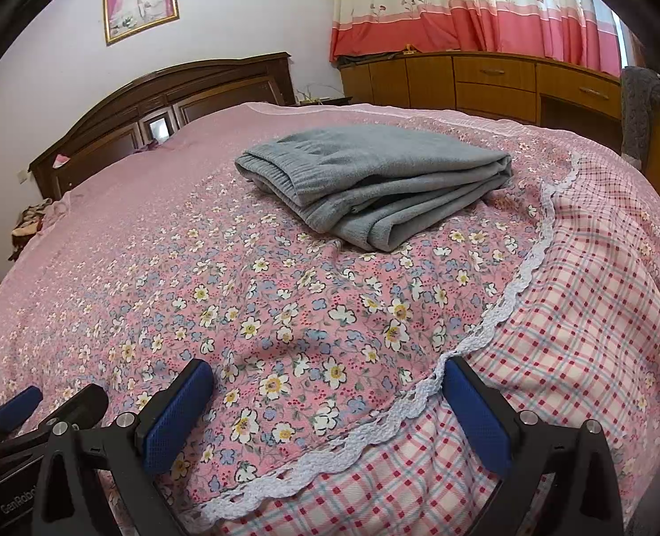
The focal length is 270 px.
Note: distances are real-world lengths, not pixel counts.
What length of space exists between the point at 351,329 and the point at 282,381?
1.39 inches

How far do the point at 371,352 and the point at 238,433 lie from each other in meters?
0.062

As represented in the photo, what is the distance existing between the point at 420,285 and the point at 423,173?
84 millimetres

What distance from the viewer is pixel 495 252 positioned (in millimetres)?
149

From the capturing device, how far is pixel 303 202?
16.9cm

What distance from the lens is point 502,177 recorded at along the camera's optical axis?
8.25 inches

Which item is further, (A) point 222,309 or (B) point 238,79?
(B) point 238,79

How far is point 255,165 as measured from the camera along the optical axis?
0.723 feet

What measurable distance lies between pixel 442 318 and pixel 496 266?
53 mm

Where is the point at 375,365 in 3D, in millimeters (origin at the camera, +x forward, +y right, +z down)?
(100, 18, 37)

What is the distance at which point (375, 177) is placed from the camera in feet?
0.539

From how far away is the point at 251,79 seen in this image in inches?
69.76

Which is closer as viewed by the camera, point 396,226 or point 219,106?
point 396,226

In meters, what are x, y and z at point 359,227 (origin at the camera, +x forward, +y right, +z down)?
(0.164, 0.018, -0.025)

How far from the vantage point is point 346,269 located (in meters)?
0.153

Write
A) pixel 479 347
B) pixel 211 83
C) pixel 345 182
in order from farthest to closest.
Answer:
pixel 211 83
pixel 345 182
pixel 479 347

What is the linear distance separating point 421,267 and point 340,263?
0.046 metres

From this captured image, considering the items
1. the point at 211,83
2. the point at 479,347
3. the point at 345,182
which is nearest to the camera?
the point at 479,347

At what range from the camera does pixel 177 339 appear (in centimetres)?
13.2

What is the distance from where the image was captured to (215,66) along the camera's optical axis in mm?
1582

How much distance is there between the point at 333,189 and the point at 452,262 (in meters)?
0.083

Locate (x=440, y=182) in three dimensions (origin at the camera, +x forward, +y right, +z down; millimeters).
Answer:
(172, 76, -60)
